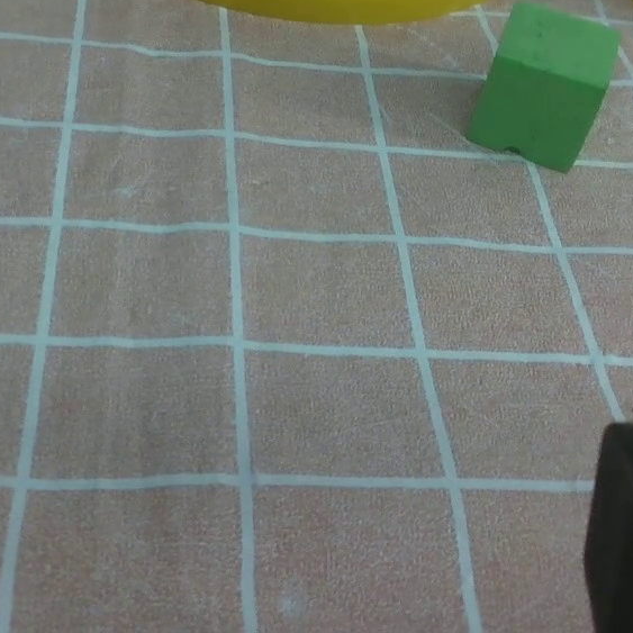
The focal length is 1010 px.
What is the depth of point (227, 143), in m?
0.29
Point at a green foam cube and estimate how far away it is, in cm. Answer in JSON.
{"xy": [544, 88], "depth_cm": 29.2}
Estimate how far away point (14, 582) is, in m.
0.20
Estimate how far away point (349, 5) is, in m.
0.34
